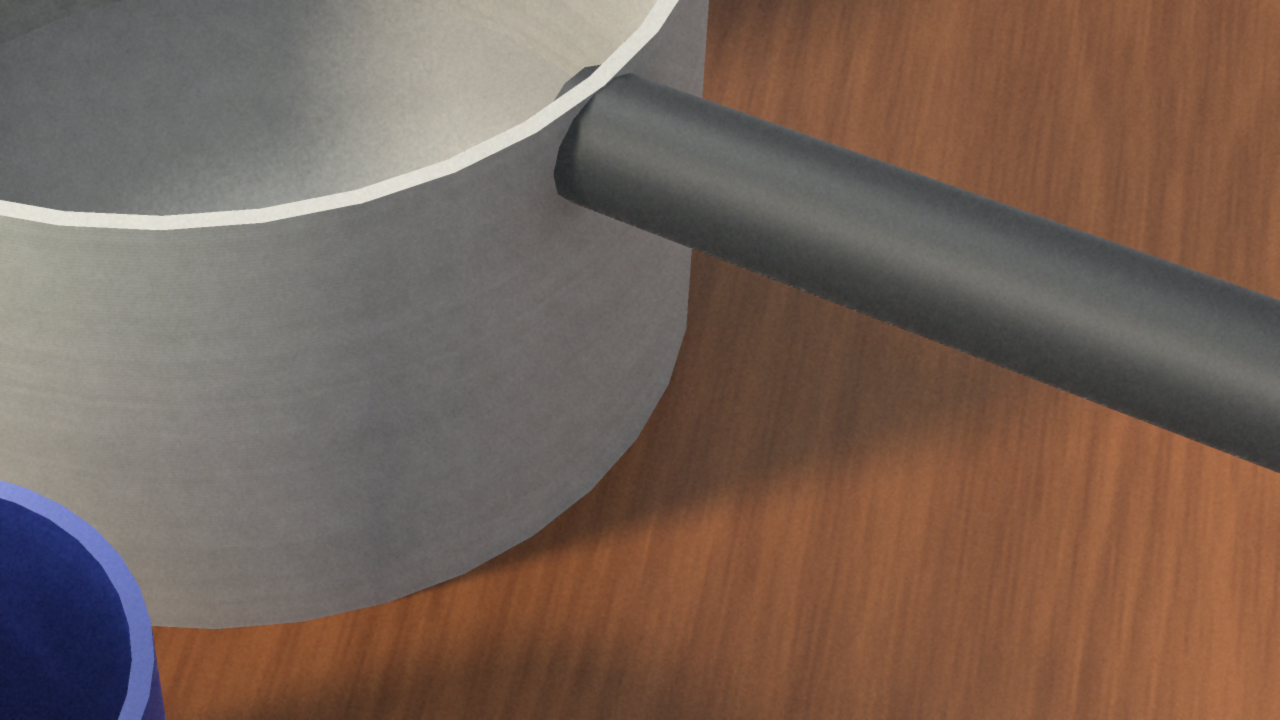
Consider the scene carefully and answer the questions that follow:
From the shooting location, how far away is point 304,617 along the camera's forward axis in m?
0.546

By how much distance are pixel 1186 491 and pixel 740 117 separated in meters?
0.128

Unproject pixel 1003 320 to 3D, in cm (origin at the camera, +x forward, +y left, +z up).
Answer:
(45.3, -5.0, 0.5)

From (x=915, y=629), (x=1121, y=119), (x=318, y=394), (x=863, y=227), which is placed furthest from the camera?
(x=1121, y=119)

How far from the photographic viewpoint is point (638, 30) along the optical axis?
0.506 meters

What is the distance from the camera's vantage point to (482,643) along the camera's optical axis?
0.544 metres

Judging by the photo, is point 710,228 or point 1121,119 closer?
point 710,228

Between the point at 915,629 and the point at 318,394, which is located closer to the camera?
the point at 318,394

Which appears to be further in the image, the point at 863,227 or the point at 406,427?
the point at 406,427

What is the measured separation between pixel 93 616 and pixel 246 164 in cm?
16.7

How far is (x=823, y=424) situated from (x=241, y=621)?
0.358 feet

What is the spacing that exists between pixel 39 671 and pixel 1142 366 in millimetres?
171

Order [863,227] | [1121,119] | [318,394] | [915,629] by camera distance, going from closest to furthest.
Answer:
[863,227] → [318,394] → [915,629] → [1121,119]

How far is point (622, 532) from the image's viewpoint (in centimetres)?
56.1

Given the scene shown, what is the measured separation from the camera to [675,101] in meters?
0.492

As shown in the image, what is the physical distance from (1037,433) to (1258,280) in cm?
5.9

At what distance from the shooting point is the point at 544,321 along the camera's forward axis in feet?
1.715

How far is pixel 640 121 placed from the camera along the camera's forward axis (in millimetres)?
490

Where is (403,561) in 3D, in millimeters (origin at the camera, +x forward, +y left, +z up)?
(544, 39, -33)

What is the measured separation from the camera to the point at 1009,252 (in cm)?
45.4

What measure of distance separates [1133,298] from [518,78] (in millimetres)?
217

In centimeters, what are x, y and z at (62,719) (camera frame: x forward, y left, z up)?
(49.6, 8.7, -5.4)

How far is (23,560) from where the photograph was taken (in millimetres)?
470
